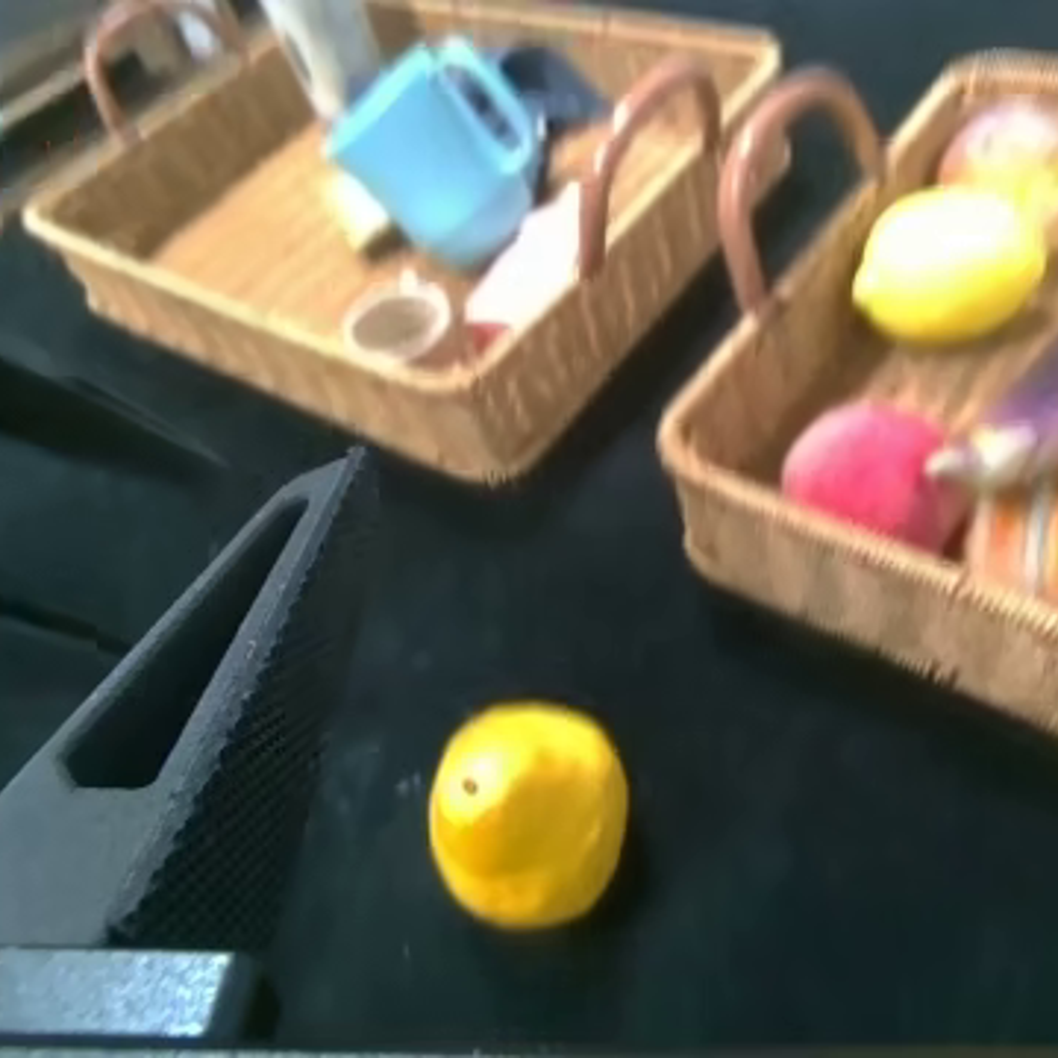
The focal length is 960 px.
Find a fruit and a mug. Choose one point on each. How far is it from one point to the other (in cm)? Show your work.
Fruit: pixel (527, 818), depth ≈ 29.7 cm
Mug: pixel (442, 166), depth ≈ 54.1 cm
Offset across the image ≈ 31.0 cm
Depth offset = 54.1 - 29.7 = 24.4 cm
Straight-line distance = √(offset across the image² + depth offset²) = √(31.0² + 24.4²) = 39.5 cm
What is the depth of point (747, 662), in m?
0.38
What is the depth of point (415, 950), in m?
0.34
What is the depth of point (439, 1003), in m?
0.33
